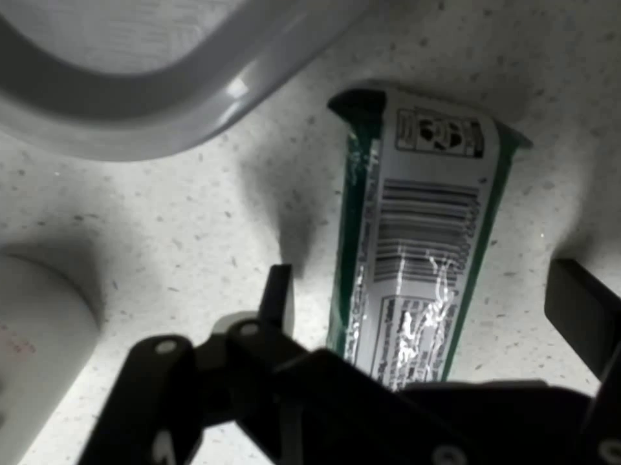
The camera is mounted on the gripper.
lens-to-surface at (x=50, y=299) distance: 0.16 meters
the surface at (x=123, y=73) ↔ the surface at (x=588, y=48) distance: 0.13 meters
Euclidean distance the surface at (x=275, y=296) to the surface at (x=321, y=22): 0.07 meters
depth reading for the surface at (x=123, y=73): 0.14 meters
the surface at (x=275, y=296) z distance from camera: 0.14 meters
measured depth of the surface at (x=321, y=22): 0.11 meters
